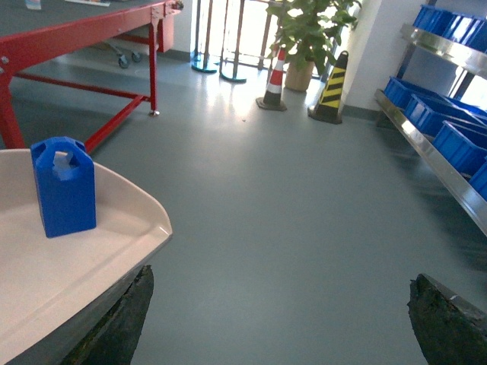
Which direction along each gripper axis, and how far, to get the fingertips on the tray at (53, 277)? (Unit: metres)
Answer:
0.173 m left; 0.122 m down; 0.102 m forward.
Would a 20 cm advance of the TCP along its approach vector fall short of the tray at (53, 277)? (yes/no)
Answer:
No.
